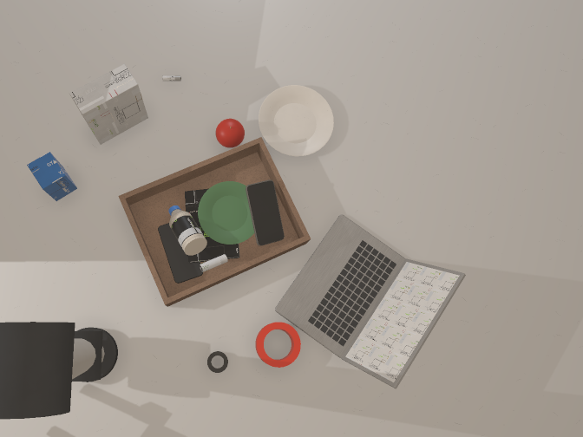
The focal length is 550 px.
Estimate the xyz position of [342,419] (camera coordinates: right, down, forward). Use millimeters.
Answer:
(127, 506, 1399)

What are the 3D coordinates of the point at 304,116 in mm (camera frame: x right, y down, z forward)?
(37, -287, 1559)

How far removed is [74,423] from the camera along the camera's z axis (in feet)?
4.305

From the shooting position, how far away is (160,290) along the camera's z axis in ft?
4.377

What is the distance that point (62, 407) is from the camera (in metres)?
0.642

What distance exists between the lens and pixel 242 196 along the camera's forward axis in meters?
1.424

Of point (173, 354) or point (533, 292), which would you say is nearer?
point (173, 354)

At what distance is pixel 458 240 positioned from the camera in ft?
5.064

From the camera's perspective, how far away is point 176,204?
1.458m

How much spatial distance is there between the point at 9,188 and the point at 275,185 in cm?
69.9

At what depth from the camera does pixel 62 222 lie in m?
1.411

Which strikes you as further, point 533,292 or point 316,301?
point 533,292

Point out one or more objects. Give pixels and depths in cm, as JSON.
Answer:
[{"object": "bottle", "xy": [186, 231], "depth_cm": 134.1}, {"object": "box", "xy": [52, 176], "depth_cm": 131.3}, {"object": "phone", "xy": [178, 257], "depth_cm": 142.0}]

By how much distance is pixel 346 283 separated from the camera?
1.463 m

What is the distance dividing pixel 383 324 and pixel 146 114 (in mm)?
834

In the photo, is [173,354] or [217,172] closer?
[173,354]

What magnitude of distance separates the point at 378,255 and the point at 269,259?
0.296m

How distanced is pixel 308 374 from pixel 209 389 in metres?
0.253
